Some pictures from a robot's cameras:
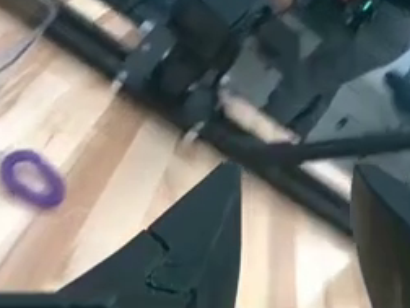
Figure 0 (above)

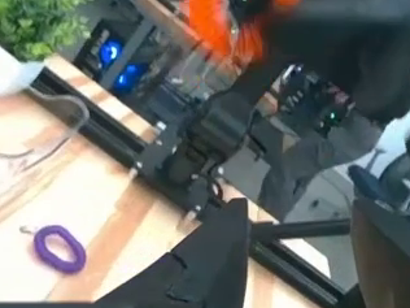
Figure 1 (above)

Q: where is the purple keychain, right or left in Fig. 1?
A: Left
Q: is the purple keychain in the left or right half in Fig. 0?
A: Left
